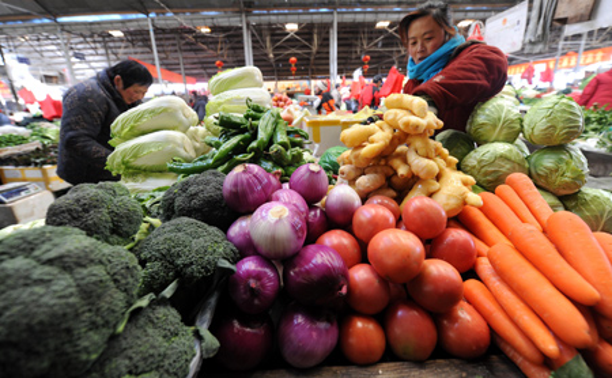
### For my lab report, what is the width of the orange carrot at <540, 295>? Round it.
The physical width of the orange carrot at <540, 295> comes out to 4 cm.

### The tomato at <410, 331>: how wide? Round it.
The width of the tomato at <410, 331> is 7 cm.

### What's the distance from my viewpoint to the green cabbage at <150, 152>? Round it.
The depth of the green cabbage at <150, 152> is 78 cm.

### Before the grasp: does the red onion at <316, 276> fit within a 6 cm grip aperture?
No

